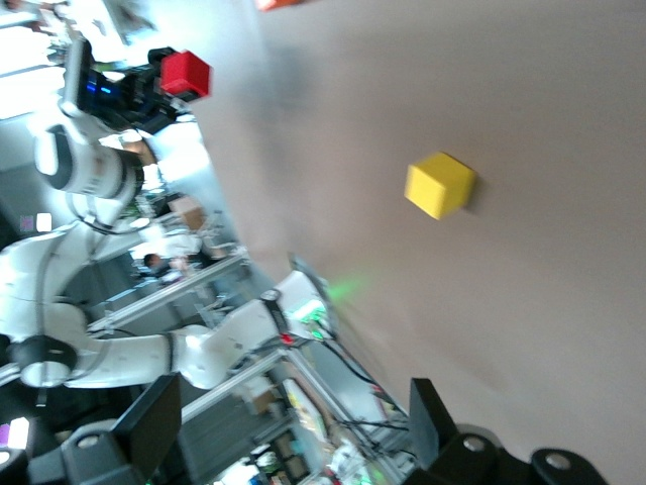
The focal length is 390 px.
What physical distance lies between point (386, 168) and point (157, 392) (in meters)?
0.49

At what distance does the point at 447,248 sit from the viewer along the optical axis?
0.53 meters

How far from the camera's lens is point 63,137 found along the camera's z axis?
1.824ft

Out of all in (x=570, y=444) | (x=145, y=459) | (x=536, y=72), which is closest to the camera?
(x=145, y=459)

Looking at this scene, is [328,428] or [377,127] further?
[328,428]

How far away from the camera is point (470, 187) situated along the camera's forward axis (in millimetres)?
447

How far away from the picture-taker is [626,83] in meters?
0.28

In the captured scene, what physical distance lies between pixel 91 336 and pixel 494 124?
83.3cm

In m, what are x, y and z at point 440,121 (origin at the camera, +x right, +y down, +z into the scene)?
(0.131, -0.139, 0.443)

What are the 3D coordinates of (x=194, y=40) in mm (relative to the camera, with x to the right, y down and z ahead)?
(-346, -536, 1023)

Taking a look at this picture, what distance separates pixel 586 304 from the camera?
386 mm

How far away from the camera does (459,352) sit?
61.6 centimetres

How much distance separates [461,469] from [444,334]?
1.858 ft

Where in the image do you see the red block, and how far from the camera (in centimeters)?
(187, 73), 54.7 centimeters

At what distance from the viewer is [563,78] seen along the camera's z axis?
31.4 centimetres

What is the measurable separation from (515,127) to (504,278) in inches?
7.22

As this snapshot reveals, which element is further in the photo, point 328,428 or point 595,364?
point 328,428

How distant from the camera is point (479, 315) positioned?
53.4 cm
